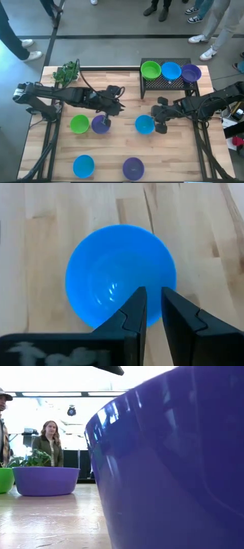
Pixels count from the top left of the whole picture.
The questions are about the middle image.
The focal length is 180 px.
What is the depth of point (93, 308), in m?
0.209
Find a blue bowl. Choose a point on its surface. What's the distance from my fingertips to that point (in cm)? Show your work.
Where the fingertips would meet: pixel (158, 296), depth ≈ 10.9 cm
Blue bowl: pixel (123, 275), depth ≈ 23.5 cm
Forward = object depth − fingertip depth = 23.5 − 10.9 = 12.6 cm
Right of the fingertips ≈ -3.3 cm
Down from the fingertips ≈ -0.7 cm
Straight-line distance = √(forward² + right² + down²) = √(12.6² + (-3.3)² + (-0.7)²) = 13.0 cm
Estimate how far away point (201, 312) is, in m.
0.072
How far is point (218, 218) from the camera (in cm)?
26.4
